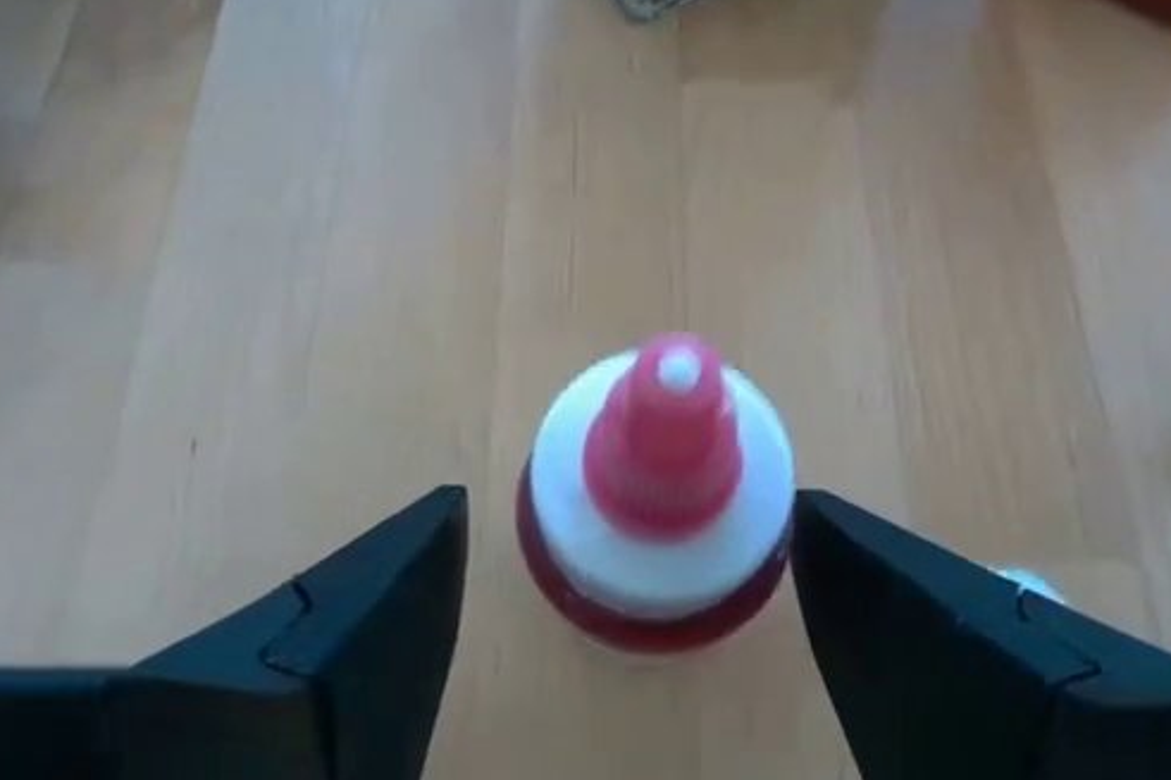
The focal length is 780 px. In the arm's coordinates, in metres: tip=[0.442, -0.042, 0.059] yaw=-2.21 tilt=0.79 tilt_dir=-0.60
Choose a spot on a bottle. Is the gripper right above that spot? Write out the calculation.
Bottle: at (657, 473)
Going straight down, the gripper lands at: (627, 521)
Error right in the image ≈ 0.001 m
Error up in the image ≈ -0.008 m (as if seen from straight overhead; perspective puts the point's pixel above the landing spot)
Image right, in the arm's axes = (cos(yaw), sin(yaw)) = (cos(-2.21), sin(-2.21)) = (-0.597, -0.803)
Image up, in the arm's axes = (-sin(yaw), cos(yaw)) = (0.803, -0.597)
Move = error right × image right + error up × image up = 0.001 × (-0.597, -0.803) + (-0.008) × (0.803, -0.597) = (-0.007, 0.004) m
Goal = tip + move = (0.442, -0.042) + (-0.007, 0.004) = (0.435, -0.038) m
Distance to move = √((-0.007)² + 0.004²) = 0.008 m
Lined up (within 0.02 m)? 0.008 < 0.02, so yes
